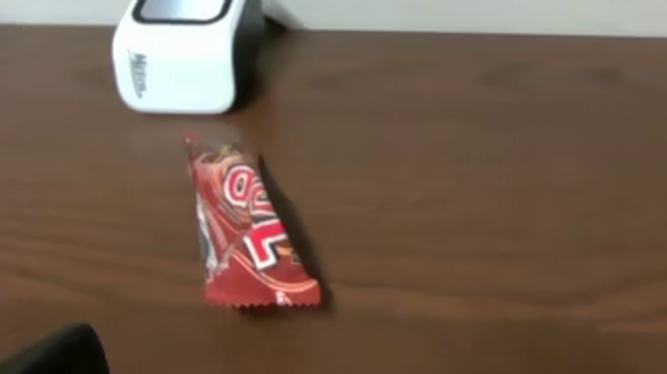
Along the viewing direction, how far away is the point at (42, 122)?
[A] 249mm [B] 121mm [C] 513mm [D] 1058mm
[C]
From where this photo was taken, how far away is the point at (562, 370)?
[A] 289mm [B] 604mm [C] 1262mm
[A]
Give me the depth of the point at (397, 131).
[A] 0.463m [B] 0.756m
[A]
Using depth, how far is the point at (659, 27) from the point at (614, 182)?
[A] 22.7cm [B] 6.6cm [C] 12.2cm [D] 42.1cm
[A]
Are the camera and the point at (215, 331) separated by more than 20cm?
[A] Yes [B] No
[A]
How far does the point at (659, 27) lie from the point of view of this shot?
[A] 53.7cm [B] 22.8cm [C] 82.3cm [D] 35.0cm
[A]
